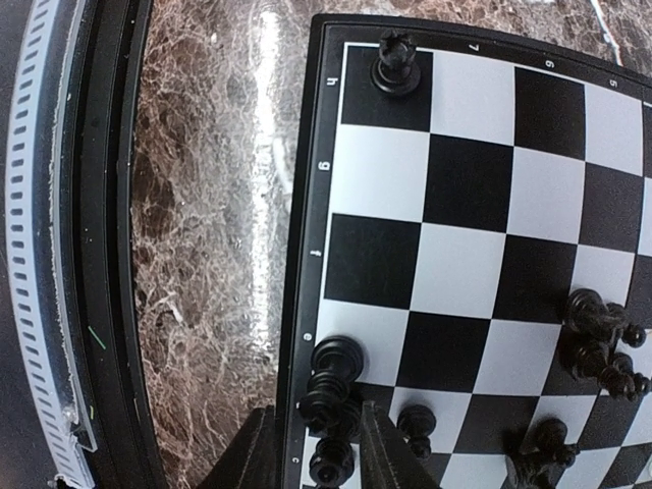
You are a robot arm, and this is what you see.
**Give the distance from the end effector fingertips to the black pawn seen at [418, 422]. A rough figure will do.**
About 0.05m straight-line.

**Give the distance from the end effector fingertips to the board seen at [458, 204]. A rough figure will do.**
About 0.08m straight-line.

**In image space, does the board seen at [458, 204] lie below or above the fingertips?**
The board seen at [458, 204] appears above the fingertips in the shot.

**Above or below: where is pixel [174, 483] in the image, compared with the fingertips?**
Pixel [174, 483] appears below the fingertips in the image.

